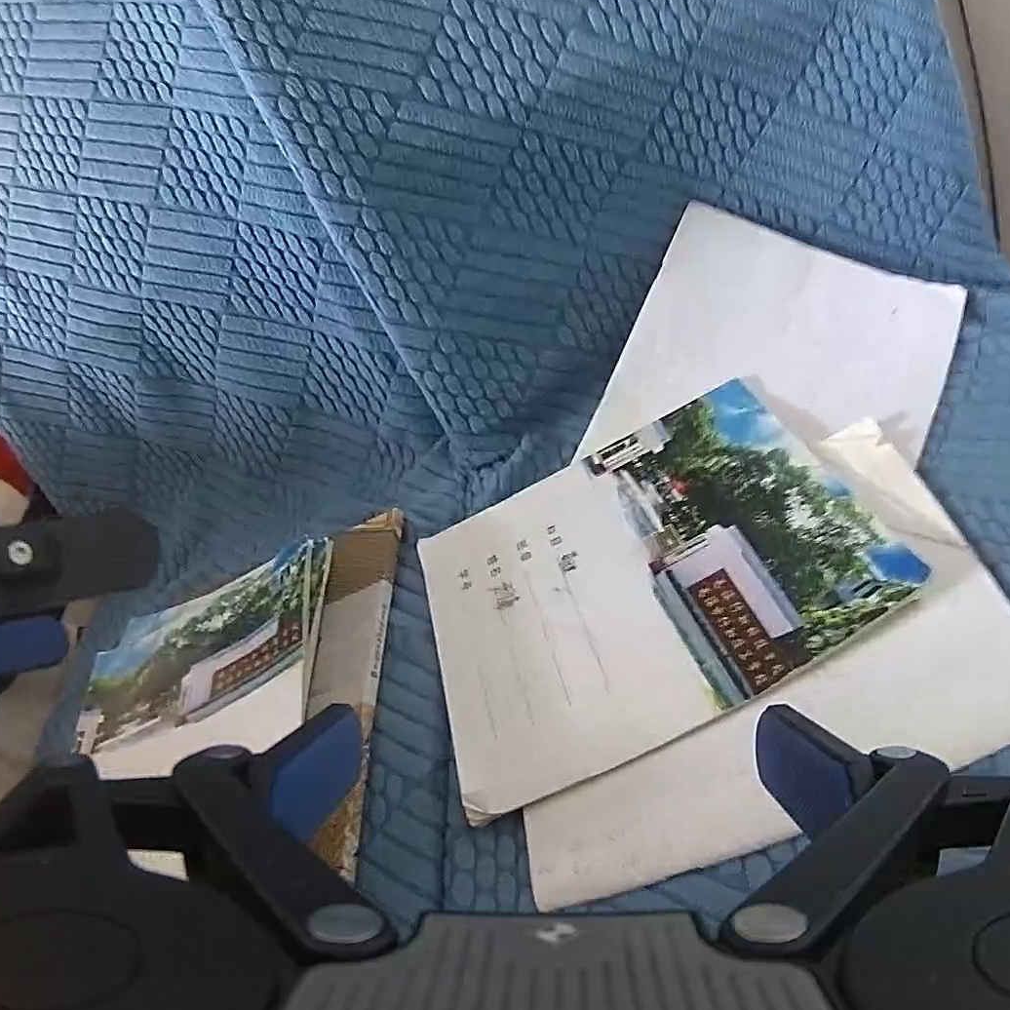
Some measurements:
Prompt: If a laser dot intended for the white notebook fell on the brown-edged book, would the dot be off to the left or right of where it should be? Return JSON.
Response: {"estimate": "left"}

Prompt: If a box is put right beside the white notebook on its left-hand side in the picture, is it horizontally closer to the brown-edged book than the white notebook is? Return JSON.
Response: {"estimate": "yes"}

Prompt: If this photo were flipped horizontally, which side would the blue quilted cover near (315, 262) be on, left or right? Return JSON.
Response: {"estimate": "right"}

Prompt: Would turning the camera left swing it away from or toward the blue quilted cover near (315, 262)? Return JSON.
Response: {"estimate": "toward"}

